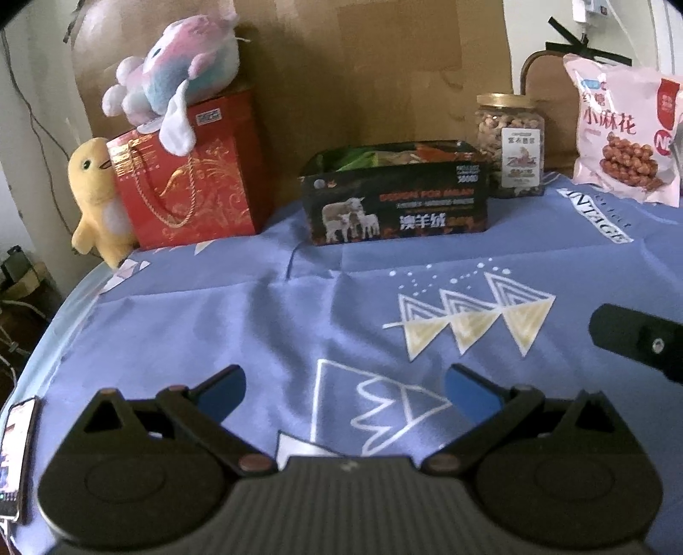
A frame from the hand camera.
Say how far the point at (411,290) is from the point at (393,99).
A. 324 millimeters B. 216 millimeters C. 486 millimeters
A
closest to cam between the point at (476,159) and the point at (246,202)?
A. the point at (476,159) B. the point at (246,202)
A
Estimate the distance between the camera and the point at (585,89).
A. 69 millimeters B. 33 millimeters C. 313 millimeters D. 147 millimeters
C
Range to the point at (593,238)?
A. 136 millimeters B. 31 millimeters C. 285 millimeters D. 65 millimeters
C
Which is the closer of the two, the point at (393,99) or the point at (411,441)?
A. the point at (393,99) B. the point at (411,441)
B
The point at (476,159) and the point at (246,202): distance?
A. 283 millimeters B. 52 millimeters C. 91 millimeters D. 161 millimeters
A
